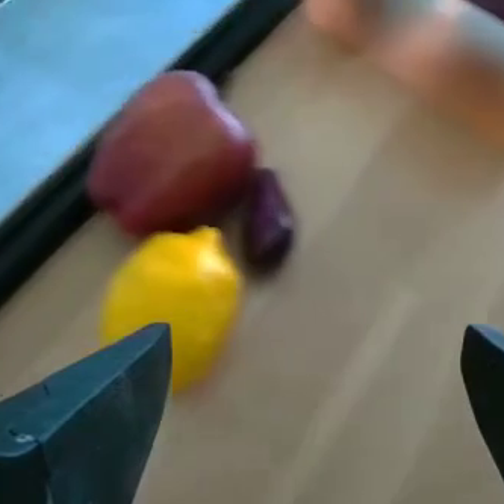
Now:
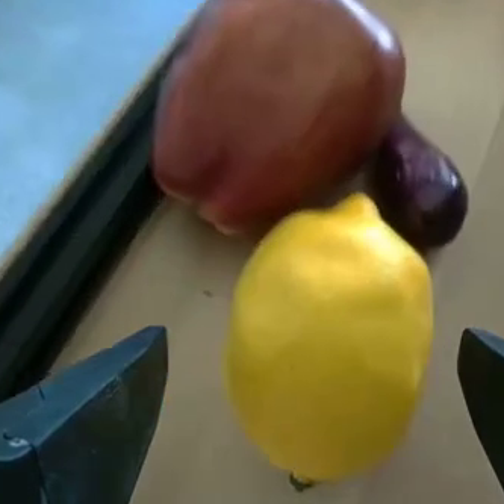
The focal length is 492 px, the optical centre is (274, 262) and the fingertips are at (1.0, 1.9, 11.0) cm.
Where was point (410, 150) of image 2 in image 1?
[265, 200]
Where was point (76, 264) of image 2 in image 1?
[31, 242]
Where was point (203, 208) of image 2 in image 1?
[116, 219]
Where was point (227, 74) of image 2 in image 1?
[137, 142]
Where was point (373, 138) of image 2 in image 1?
[234, 189]
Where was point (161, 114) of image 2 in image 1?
[98, 155]
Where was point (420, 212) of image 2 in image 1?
[262, 243]
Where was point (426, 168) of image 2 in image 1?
[270, 214]
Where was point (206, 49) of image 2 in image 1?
[129, 123]
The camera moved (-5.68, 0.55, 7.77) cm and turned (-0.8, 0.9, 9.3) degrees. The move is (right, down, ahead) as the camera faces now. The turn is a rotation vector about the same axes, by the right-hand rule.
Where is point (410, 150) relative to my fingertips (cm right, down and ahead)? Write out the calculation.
Match in image 1: (265, 200)
Lens distortion: small
Without the rotation = (265, 200) rotated by (0.8, -0.9, -9.3) degrees = (247, 196)
Shift in x = 247 - 410 = -163 px
Pixels from centre = 247 - 274 = -27 px
Depth = (focal length × move right - pixels from centre × move ahead) / shift = (492 × (-5.68) - (-27) × 7.77) / (-163) = (-2794.56 - (-209.79)) / (-163) = -2584.77 / (-163) = 15.9 cm
Right of the camera = (x - centre x) × depth / focal length = (410 - 274) × 15.9 / 492 = 4.4 cm
Down from the camera = (y - centre y) × depth / focal length = (150 - 262) × 15.9 / 492 = -3.6 cm
From the fingertips = (right, down, depth) - fingertips = (4.4, -3.6, 15.9) - (1.0, 1.9, 11.0) = (3.4, -5.5, 4.9) cm
Between the fingers? no
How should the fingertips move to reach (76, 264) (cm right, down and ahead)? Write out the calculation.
Match in image 1: (31, 242)
Lens distortion: small
Without the rotation = (31, 242) rotated by (0.8, -0.9, -9.3) degrees = (21, 275)
Shift in x = 21 - 76 = -55 px
Pixels from centre = 21 - 274 = -253 px
Depth = (focal length × move right - pixels from centre × move ahead) / shift = (492 × (-5.68) - (-253) × 7.77) / (-55) = (-2794.56 - (-1965.81)) / (-55) = -828.75 / (-55) = 15.1 cm
Right of the camera = (x - centre x) × depth / focal length = (76 - 274) × 15.1 / 492 = -6.1 cm
Down from the camera = (y - centre y) × depth / focal length = (264 - 262) × 15.1 / 492 = 0.1 cm
From the fingertips = (right, down, depth) - fingertips = (-6.1, 0.1, 15.1) - (1.0, 1.9, 11.0) = (-7.1, -1.8, 4.1) cm
Between the fingers? no
